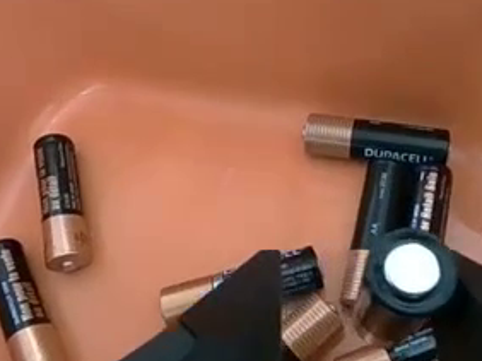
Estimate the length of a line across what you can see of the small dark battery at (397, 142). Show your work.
Actual span ≈ 4.9 cm
Edges: (302, 133), (449, 147)
Apparent span = √((449 − 302)² + (147 − 133)²) = 148 px
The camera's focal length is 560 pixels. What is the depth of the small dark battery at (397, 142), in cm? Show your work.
Depth = focal length × actual span / apparent span = 560 × 4.9 / 148 = 18.5 cm
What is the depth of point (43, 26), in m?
0.188
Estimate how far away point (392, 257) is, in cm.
8.9
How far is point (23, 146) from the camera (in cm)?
20.1
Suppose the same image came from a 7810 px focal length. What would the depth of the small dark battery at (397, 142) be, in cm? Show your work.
Depth = focal length × actual span / apparent span = 7810 × 4.9 / 148 = 258.6 cm
